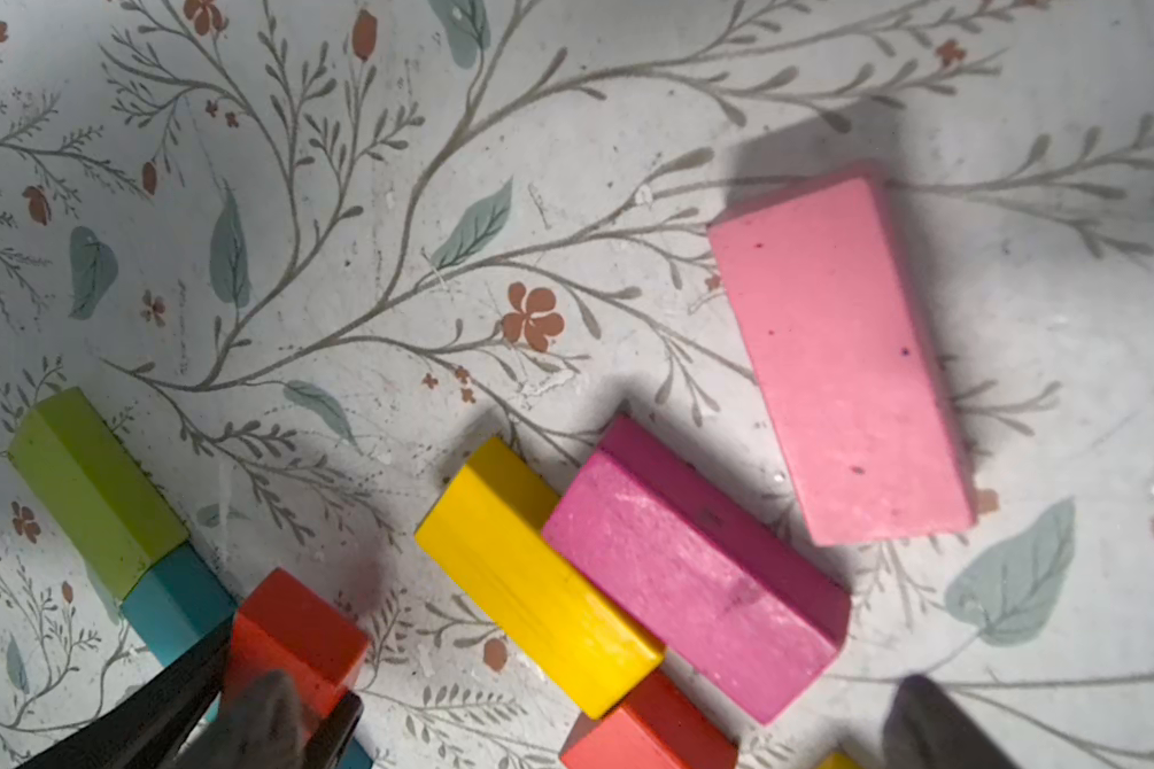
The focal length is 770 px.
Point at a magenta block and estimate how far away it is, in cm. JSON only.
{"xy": [743, 608], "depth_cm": 15.5}
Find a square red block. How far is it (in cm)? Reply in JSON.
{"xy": [651, 756], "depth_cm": 17.6}
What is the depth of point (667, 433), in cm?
16.8
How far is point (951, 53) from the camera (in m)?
0.126
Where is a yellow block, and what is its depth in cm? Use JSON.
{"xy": [483, 541], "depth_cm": 17.9}
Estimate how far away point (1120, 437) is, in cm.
13.2
